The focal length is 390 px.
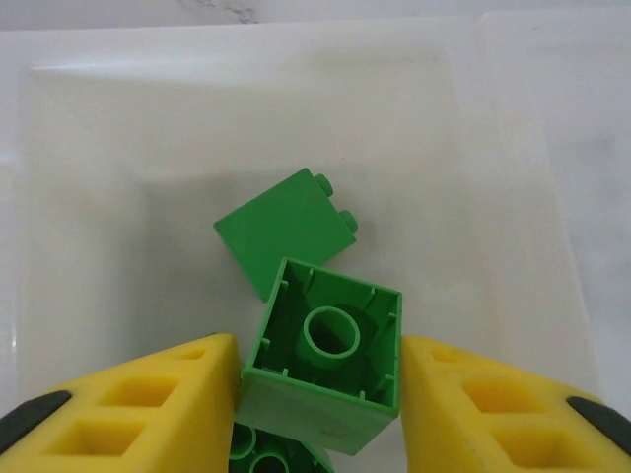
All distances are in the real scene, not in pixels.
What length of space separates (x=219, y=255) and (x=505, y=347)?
0.111m

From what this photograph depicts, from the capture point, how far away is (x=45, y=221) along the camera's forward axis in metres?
0.089

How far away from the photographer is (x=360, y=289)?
0.095m

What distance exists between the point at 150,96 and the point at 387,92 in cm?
6.3

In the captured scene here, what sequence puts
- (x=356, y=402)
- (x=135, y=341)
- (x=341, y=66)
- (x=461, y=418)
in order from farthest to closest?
(x=135, y=341), (x=341, y=66), (x=356, y=402), (x=461, y=418)

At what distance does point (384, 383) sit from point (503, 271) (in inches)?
1.51

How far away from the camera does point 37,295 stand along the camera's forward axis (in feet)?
0.277

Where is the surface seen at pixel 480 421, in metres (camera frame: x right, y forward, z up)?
(0.025, 0.058, -0.028)

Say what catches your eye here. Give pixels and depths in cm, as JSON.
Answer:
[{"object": "green lego", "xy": [315, 393], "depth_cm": 8.0}]

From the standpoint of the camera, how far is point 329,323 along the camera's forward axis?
9.5cm

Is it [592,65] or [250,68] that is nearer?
[250,68]

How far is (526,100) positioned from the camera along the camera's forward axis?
0.098m

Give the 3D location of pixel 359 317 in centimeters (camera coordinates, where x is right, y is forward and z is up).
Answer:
(1.2, 9.9, -2.1)

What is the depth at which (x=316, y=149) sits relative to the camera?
0.464ft

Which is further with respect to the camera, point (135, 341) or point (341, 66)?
point (135, 341)

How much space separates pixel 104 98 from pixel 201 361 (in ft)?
0.226

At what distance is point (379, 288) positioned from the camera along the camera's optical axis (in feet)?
0.308

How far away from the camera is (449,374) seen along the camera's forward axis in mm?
71
